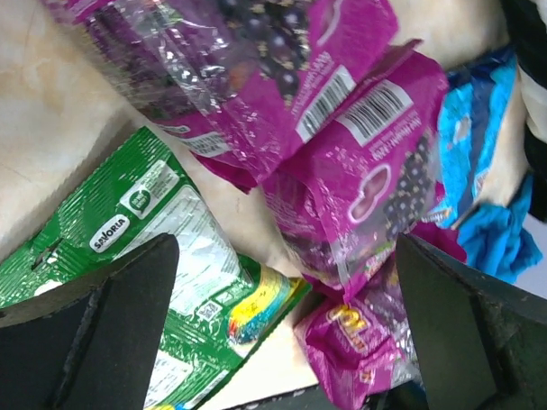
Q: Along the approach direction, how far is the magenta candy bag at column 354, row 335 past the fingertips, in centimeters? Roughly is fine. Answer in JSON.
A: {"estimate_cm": 3}
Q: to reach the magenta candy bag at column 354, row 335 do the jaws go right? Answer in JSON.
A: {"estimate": true}
